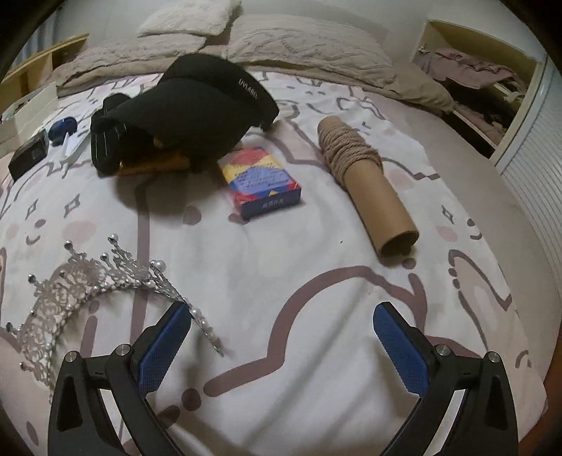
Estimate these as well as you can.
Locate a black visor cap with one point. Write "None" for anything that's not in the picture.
(211,102)
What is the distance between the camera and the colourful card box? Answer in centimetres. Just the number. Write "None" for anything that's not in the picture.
18.7
